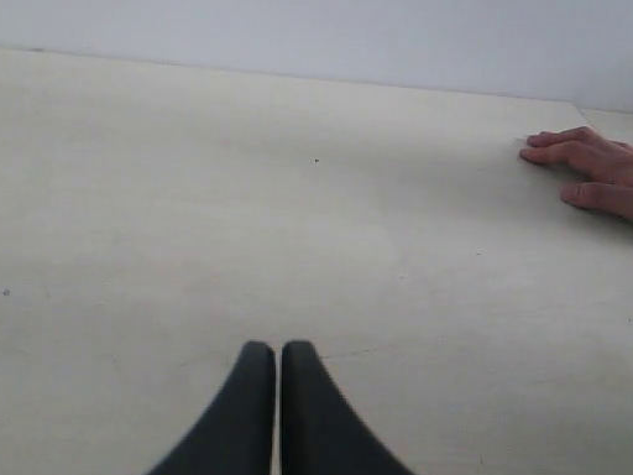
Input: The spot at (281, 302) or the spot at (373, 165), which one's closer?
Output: the spot at (281, 302)
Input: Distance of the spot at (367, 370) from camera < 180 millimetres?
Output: no
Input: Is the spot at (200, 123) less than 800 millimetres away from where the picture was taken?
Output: yes
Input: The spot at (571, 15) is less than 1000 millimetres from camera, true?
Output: yes
